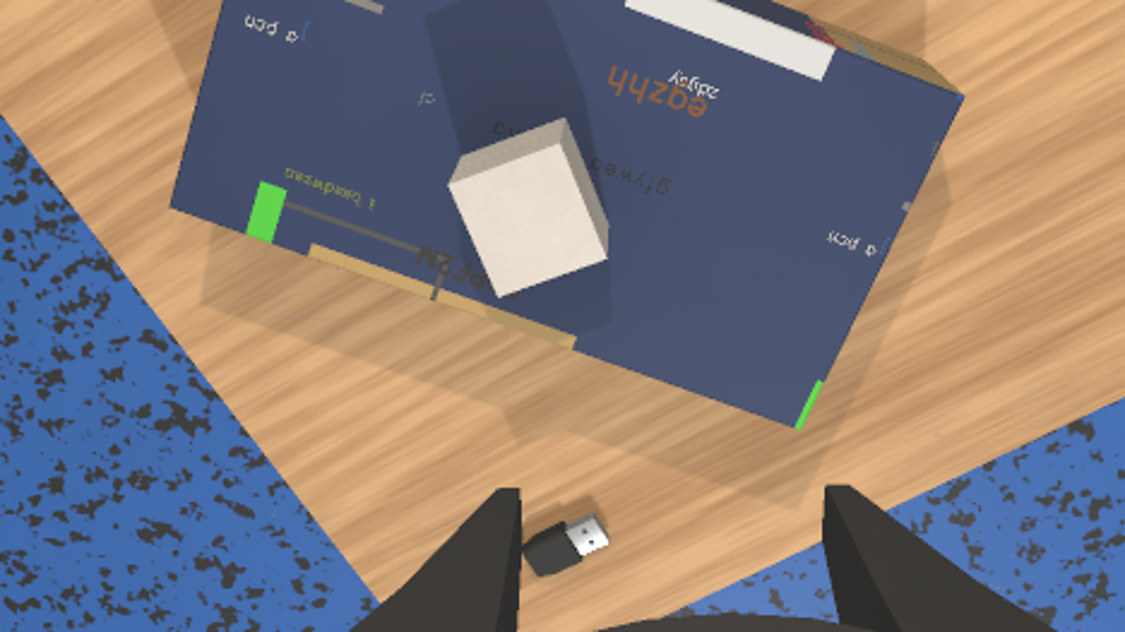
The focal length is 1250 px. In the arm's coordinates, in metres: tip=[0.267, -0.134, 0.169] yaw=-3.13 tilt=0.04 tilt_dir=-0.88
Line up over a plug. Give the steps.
Plug: at (563, 544)
Going straight down, the gripper lands at: (652, 167)
Error right in the picture ≈ -0.032 m
Error up in the picture ≈ -0.155 m
Picture right, in the arm's axes = (cos(yaw), sin(yaw)) = (cos(-3.13), sin(-3.13)) = (-1.000, -0.012)
Picture up, in the arm's axes = (-sin(yaw), cos(yaw)) = (0.012, -1.000)
Move = error right × picture right + error up × picture up = -0.032 × (-1.000, -0.012) + (-0.155) × (0.012, -1.000) = (0.030, 0.155) m
New position = tip + move = (0.267, -0.134) + (0.030, 0.155) = (0.297, 0.021) m
Length of the move = √(0.030² + 0.155²) = 0.158 m
Already lined up (within 0.02 m)? 0.158 ≥ 0.02, so no
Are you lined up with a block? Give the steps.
Block: at (530, 207)
Going straight down, the gripper lands at: (652, 167)
Error right in the picture ≈ -0.033 m
Error up in the picture ≈ -0.003 m
Picture right, in the arm's axes = (cos(yaw), sin(yaw)) = (cos(-3.13), sin(-3.13)) = (-1.000, -0.012)
Picture up, in the arm's axes = (-sin(yaw), cos(yaw)) = (0.012, -1.000)
Move = error right × picture right + error up × picture up = -0.033 × (-1.000, -0.012) + (-0.003) × (0.012, -1.000) = (0.033, 0.003) m
New position = tip + move = (0.267, -0.134) + (0.033, 0.003) = (0.300, -0.131) m
Length of the move = √(0.033² + 0.003²) = 0.033 m
Lined up (within 0.02 m)? 0.033 ≥ 0.02, so no
